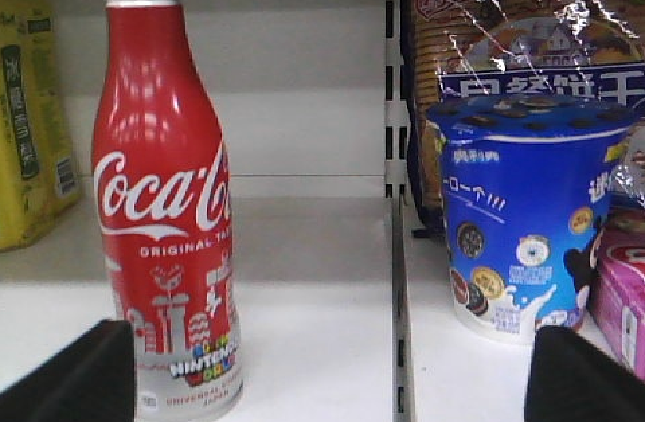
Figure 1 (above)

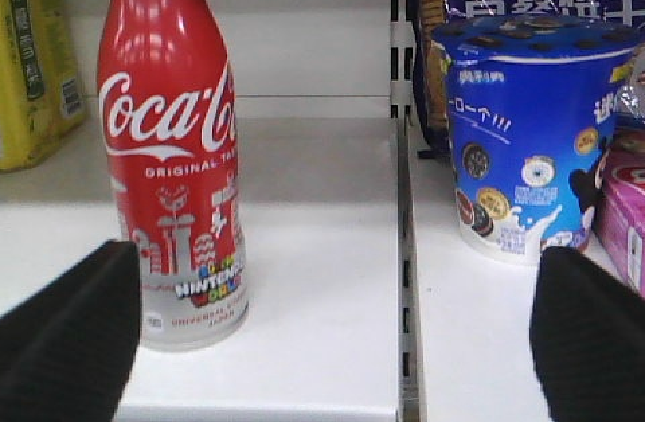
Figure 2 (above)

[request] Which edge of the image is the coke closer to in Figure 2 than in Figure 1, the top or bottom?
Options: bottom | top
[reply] top
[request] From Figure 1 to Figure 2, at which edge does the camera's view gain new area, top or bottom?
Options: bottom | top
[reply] bottom
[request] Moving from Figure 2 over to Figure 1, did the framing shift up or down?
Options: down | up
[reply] up
